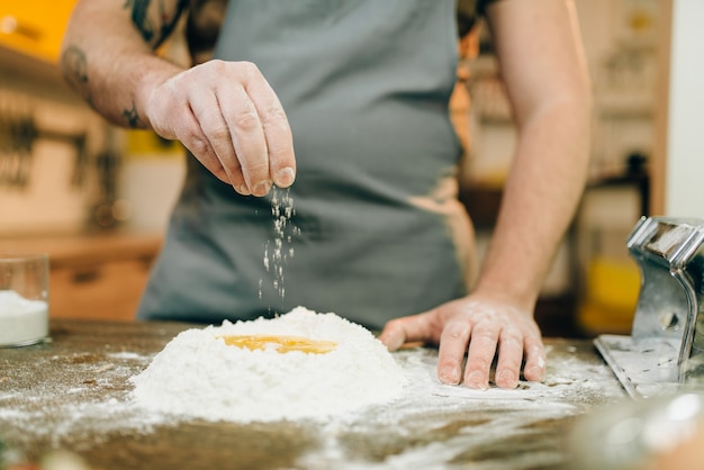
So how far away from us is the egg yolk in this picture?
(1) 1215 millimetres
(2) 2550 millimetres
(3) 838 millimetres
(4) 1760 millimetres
3

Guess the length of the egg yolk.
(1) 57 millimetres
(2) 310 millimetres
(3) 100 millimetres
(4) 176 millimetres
3

